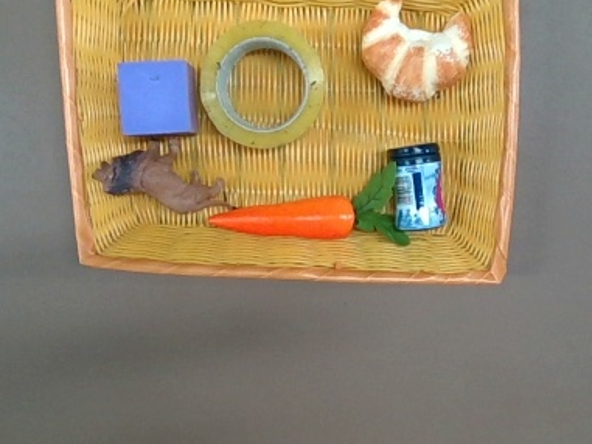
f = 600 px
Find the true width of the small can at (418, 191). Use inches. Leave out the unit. 1.7
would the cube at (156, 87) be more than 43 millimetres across Yes
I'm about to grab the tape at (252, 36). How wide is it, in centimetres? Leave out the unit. 10.9
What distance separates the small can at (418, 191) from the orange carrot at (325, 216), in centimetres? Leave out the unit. 9.0
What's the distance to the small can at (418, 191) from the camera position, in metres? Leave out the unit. 0.554
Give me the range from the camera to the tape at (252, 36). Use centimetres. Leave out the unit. 52.9
